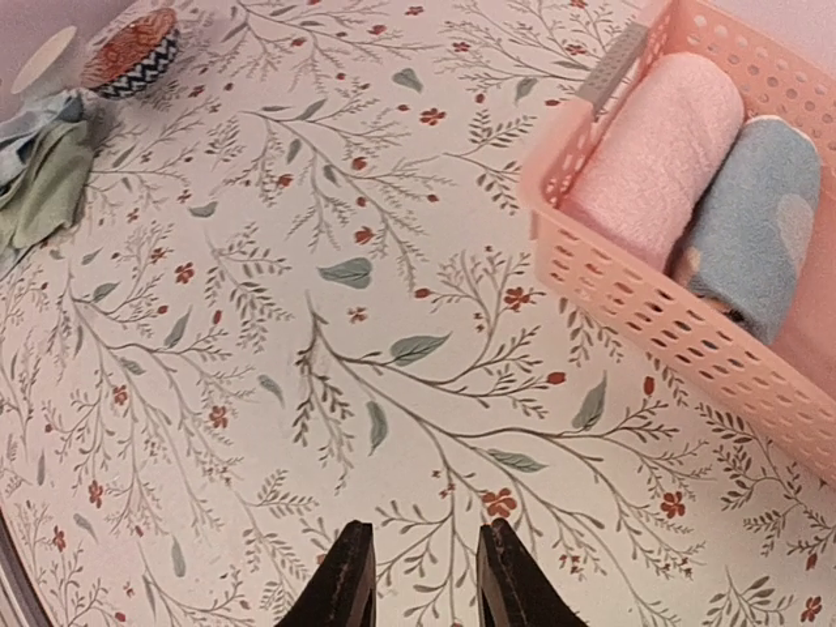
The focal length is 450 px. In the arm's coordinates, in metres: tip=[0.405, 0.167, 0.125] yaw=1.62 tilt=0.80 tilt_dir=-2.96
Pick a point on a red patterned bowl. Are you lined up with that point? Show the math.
Red patterned bowl: at (132, 77)
Spot straight below the gripper: (459, 500)
Error right in the image ≈ -0.271 m
Error up in the image ≈ 0.329 m
Image right, in the arm's axes = (cos(yaw), sin(yaw)) = (cos(1.62), sin(1.62)) = (-0.049, 0.999)
Image up, in the arm's axes = (-sin(yaw), cos(yaw)) = (-0.999, -0.049)
Move = error right × image right + error up × image up = -0.271 × (-0.049, 0.999) + 0.329 × (-0.999, -0.049) = (-0.315, -0.287) m
Goal = tip + move = (0.405, 0.167) + (-0.315, -0.287) = (0.090, -0.120) m
Length of the move = √((-0.315)² + (-0.287)²) = 0.426 m
Lined up (within 0.02 m)? 0.426 ≥ 0.02, so no
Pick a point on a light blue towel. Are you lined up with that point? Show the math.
Light blue towel: at (745, 251)
Spot straight below the gripper: (459, 500)
Error right in the image ≈ 0.142 m
Error up in the image ≈ 0.096 m
Image right, in the arm's axes = (cos(yaw), sin(yaw)) = (cos(1.62), sin(1.62)) = (-0.049, 0.999)
Image up, in the arm's axes = (-sin(yaw), cos(yaw)) = (-0.999, -0.049)
Move = error right × image right + error up × image up = 0.142 × (-0.049, 0.999) + 0.096 × (-0.999, -0.049) = (-0.103, 0.137) m
Goal = tip + move = (0.405, 0.167) + (-0.103, 0.137) = (0.302, 0.304) m
Length of the move = √((-0.103)² + 0.137²) = 0.171 m
Lined up (within 0.02 m)? 0.171 ≥ 0.02, so no
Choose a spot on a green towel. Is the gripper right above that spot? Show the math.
Green towel: at (39, 203)
Spot straight below the gripper: (459, 500)
Error right in the image ≈ -0.374 m
Error up in the image ≈ 0.226 m
Image right, in the arm's axes = (cos(yaw), sin(yaw)) = (cos(1.62), sin(1.62)) = (-0.049, 0.999)
Image up, in the arm's axes = (-sin(yaw), cos(yaw)) = (-0.999, -0.049)
Move = error right × image right + error up × image up = -0.374 × (-0.049, 0.999) + 0.226 × (-0.999, -0.049) = (-0.207, -0.385) m
Goal = tip + move = (0.405, 0.167) + (-0.207, -0.385) = (0.198, -0.218) m
Length of the move = √((-0.207)² + (-0.385)²) = 0.437 m
Lined up (within 0.02 m)? 0.437 ≥ 0.02, so no
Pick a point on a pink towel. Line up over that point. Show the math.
Pink towel: at (660, 153)
Spot straight below the gripper: (459, 500)
Error right in the image ≈ 0.108 m
Error up in the image ≈ 0.146 m
Image right, in the arm's axes = (cos(yaw), sin(yaw)) = (cos(1.62), sin(1.62)) = (-0.049, 0.999)
Image up, in the arm's axes = (-sin(yaw), cos(yaw)) = (-0.999, -0.049)
Move = error right × image right + error up × image up = 0.108 × (-0.049, 0.999) + 0.146 × (-0.999, -0.049) = (-0.151, 0.101) m
Goal = tip + move = (0.405, 0.167) + (-0.151, 0.101) = (0.254, 0.268) m
Length of the move = √((-0.151)² + 0.101²) = 0.182 m
Lined up to begin with (within 0.02 m)? 0.182 ≥ 0.02, so no
